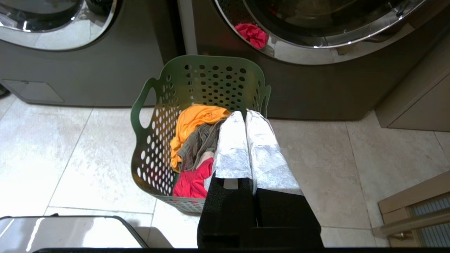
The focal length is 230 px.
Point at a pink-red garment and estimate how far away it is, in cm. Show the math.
Location: (254, 34)
Edge pixels: (239, 23), (265, 44)
Apparent size = √((265 − 239)² + (44 − 23)²) = 33 px
Actual size ≈ 8.4 cm
Depth = focal length × actual size ÷ apparent size = 230 × 8.4 ÷ 33 = 58.5 cm
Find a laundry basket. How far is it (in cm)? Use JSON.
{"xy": [219, 81], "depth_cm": 69.6}
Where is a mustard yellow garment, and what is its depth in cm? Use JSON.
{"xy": [200, 114], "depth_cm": 73.0}
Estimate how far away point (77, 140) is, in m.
0.832
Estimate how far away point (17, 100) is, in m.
0.923
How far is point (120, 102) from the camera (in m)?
0.873
